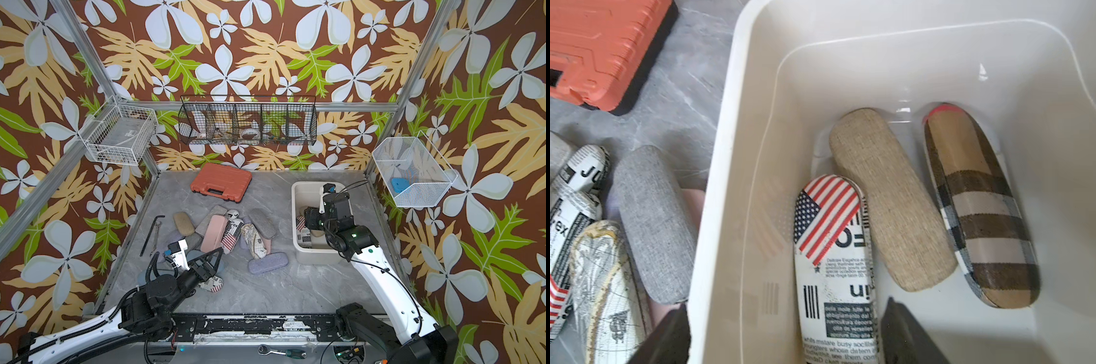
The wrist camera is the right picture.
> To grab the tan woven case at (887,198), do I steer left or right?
right
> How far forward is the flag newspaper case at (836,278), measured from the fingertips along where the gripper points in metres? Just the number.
0.128
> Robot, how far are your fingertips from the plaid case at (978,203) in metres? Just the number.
0.217
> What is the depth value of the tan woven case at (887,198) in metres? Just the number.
0.286
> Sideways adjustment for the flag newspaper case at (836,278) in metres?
right by 0.048
